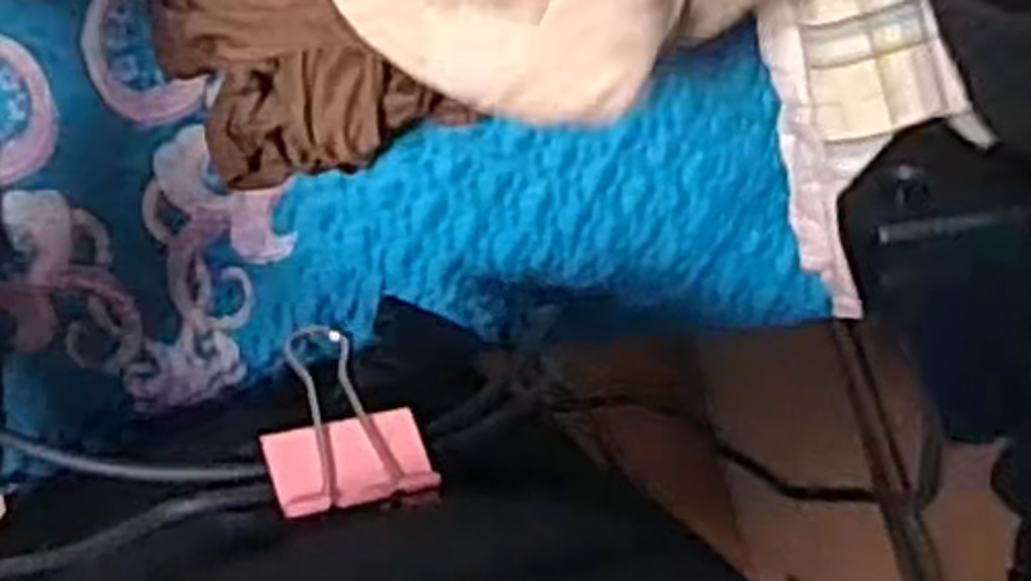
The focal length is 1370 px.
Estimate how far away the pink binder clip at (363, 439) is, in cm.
36.7
